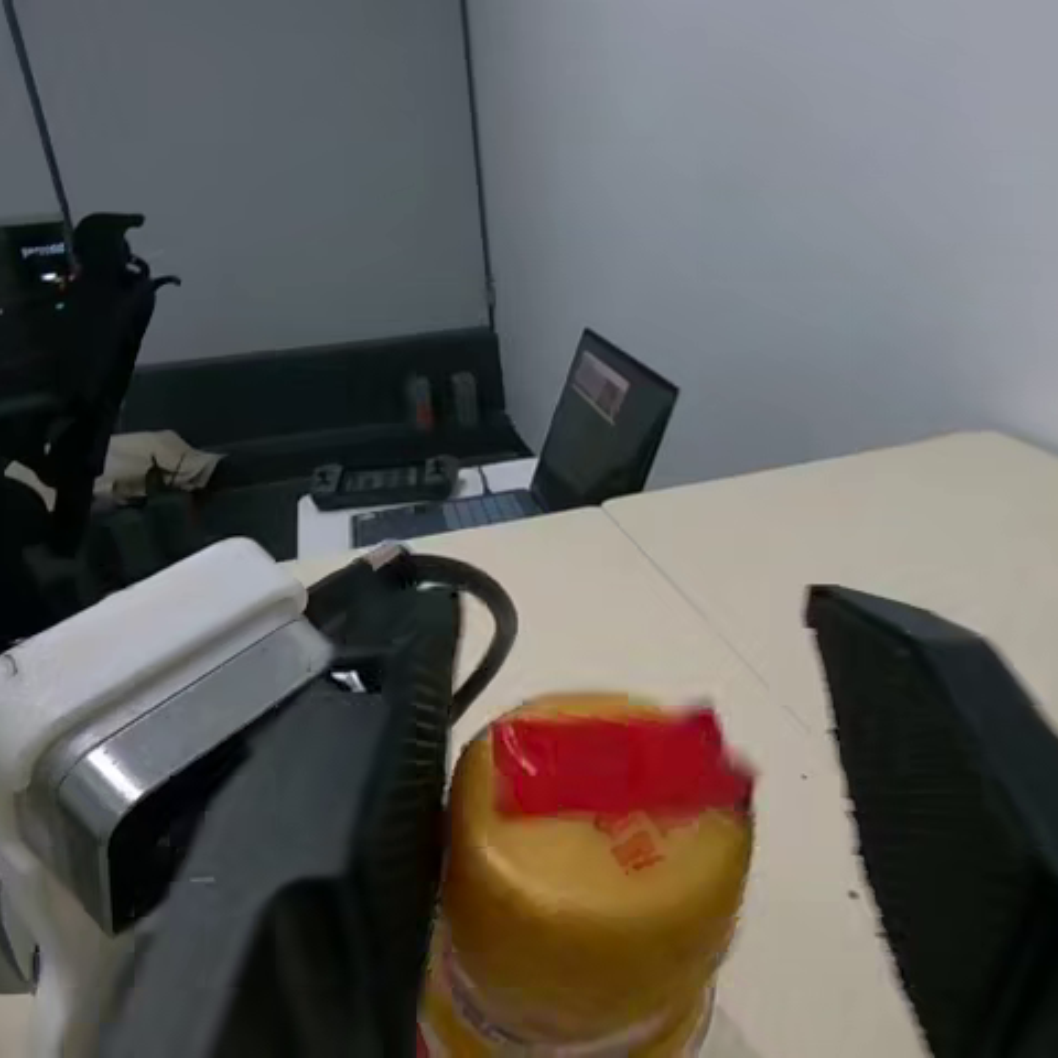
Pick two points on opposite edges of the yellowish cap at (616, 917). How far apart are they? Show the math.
Real span ≈ 2.8 cm
Edges: (449, 865), (724, 952)
Span in pixels = sqrt((724 - 449)^2 + (952 - 865)^2) = 288 px
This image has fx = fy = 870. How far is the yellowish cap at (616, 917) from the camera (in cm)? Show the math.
Distance = focal length * real span / span in pixels = 870 * 2.8 / 288 = 8.5 cm
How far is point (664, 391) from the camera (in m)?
0.868
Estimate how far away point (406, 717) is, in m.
0.076
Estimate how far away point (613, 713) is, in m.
0.095
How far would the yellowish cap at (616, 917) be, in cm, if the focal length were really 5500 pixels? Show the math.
Distance = focal length * real span / span in pixels = 5500 * 2.8 / 288 = 53.5 cm
